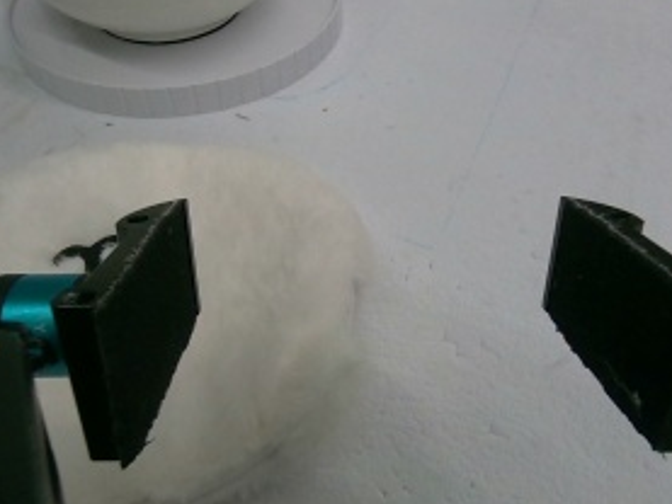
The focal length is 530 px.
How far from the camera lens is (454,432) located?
0.488 feet

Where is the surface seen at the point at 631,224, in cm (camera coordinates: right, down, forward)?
(5.3, -0.5, 9.5)

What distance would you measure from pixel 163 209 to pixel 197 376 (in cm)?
7.4

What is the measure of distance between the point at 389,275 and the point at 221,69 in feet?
0.403

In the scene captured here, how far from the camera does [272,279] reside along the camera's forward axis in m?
0.179

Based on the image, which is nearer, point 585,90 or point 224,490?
point 224,490

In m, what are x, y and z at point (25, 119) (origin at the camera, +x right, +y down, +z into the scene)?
(-0.136, -0.058, 0.229)

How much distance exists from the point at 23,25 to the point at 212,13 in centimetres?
10.0

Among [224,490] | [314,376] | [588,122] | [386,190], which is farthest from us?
[588,122]

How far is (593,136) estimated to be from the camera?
8.93 inches

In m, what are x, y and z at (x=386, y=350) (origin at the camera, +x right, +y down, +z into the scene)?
(0.016, 0.031, 0.164)

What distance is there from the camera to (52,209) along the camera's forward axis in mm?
198

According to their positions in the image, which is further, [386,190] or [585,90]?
[585,90]

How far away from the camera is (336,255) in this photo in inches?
7.32

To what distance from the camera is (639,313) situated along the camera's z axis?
0.277ft

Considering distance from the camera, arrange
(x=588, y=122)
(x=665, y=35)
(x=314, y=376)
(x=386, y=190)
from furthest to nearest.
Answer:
(x=665, y=35), (x=588, y=122), (x=386, y=190), (x=314, y=376)

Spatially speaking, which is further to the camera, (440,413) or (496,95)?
(496,95)

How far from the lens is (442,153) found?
8.63 inches

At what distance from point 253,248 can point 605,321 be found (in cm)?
12.3

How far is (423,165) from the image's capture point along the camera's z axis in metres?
0.214

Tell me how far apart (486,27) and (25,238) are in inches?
9.44

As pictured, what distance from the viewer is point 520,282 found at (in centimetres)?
18.1

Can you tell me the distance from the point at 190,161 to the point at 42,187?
0.058m
